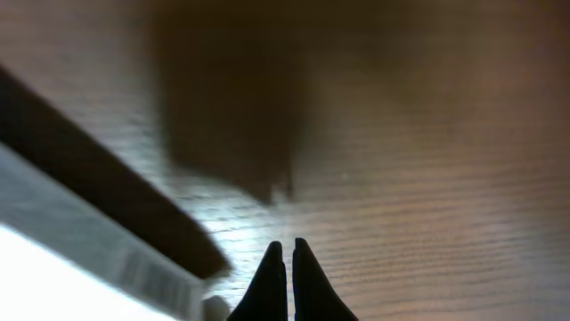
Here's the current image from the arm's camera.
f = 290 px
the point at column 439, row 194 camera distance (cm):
12.3
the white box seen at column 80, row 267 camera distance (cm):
7.3
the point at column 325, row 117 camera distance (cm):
10.1
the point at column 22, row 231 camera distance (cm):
6.9
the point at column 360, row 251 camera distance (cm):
12.6
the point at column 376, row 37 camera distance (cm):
9.4
